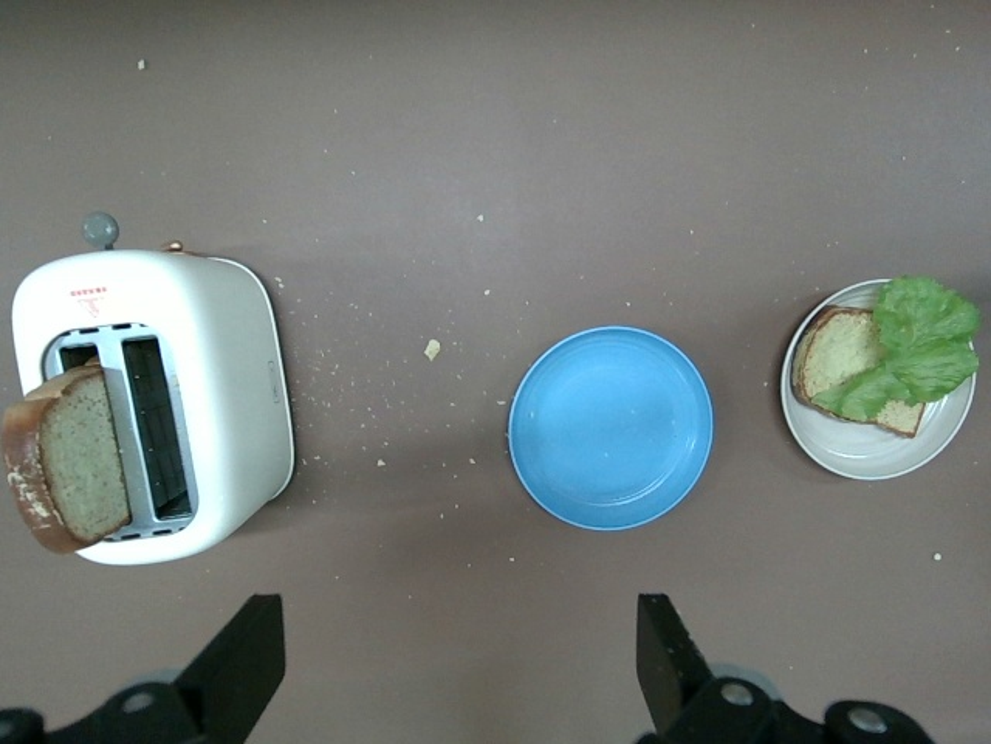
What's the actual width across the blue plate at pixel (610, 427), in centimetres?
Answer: Around 20.1 centimetres.
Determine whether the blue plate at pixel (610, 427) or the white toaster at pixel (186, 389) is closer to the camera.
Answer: The white toaster.
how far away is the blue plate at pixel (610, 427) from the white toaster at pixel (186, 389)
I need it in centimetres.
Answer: Around 37.6 centimetres.
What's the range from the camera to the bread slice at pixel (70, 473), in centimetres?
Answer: Around 36.4 centimetres.
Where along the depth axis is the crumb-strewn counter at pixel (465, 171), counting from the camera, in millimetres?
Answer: Around 564 millimetres.
